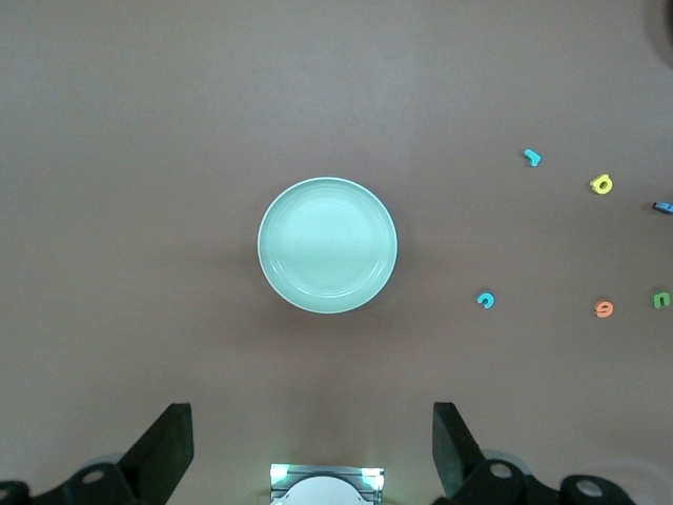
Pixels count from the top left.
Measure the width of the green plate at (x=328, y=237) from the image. Approximately 8 in.
